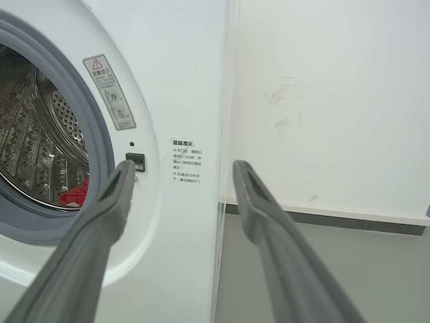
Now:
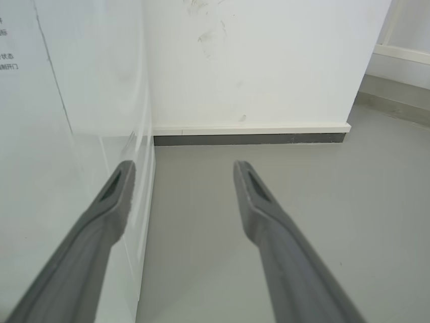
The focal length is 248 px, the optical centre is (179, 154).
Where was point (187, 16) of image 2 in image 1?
[268, 107]
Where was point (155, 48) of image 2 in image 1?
[236, 130]
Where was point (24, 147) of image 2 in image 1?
[181, 227]
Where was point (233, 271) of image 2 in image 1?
out of view
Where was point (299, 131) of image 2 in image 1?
[373, 219]
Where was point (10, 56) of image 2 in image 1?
[198, 176]
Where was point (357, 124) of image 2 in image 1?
out of view
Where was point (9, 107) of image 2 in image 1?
[183, 202]
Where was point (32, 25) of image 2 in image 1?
[217, 162]
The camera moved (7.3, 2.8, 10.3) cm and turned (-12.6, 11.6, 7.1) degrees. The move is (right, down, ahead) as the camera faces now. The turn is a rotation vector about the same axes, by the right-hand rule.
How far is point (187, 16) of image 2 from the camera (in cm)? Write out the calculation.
Same point in image 1: (268, 107)
Lens distortion: small
Corrected for the turn = (268, 107) rotated by (12.6, -11.6, -7.1) degrees = (209, 43)
Disparity in y = 43 - 16 = 27 px
Pixels from centre = 43 - 154 = -111 px
Depth = (focal length · move down - pixels from centre · move ahead) / disparity = (248 · 2.8 - (-111) · 10.3) / 27 = (694.4 - (-1143.3)) / 27 = 1837.7 / 27 = 68.1 cm
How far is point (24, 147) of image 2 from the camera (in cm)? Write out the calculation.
Same point in image 1: (181, 227)
Lens distortion: small
Corrected for the turn = (181, 227) rotated by (12.6, -11.6, -7.1) degrees = (137, 173)
Disparity in x = 137 - 24 = 113 px
Pixels from centre = 137 - 179 = -42 px
Depth = (focal length · move right - pixels from centre · move ahead) / disparity = (248 · 7.3 - (-42) · 10.3) / 113 = (1810.4 - (-432.6)) / 113 = 2243 / 113 = 19.8 cm
